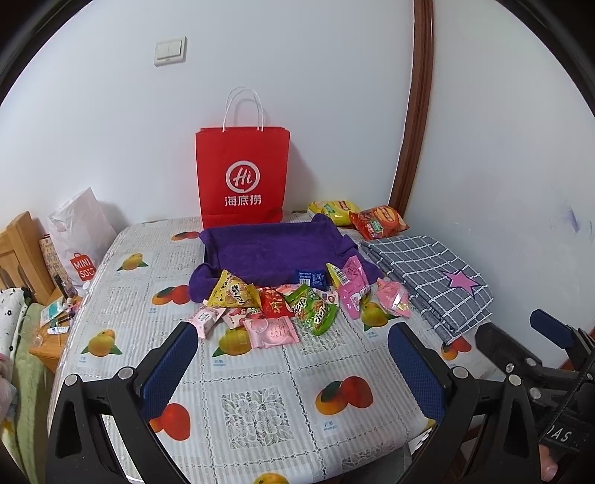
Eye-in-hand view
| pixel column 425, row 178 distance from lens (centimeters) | 68.1 |
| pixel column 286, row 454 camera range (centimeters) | 19.2 |
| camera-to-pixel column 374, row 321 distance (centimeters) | 37.9 |
